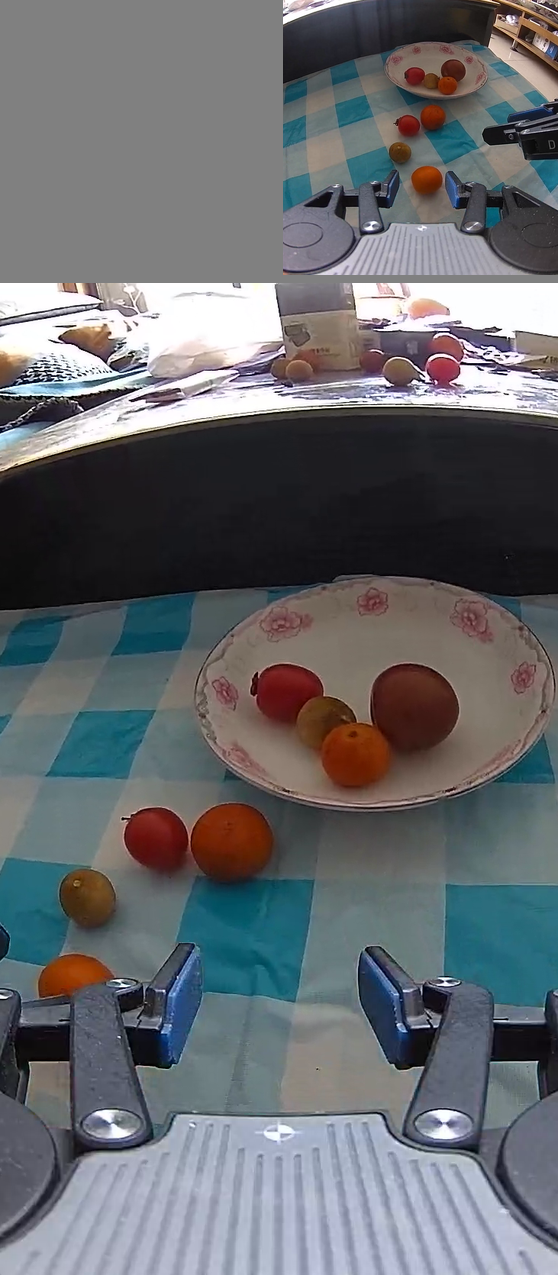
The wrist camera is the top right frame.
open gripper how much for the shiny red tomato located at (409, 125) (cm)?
2.9 cm.
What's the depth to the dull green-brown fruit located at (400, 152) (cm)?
19.9 cm.
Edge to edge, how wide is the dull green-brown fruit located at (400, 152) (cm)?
2.7 cm.
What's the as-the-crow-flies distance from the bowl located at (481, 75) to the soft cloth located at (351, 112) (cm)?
23.3 cm.
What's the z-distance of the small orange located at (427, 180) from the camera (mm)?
173 mm.
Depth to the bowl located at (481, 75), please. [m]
0.287 m.
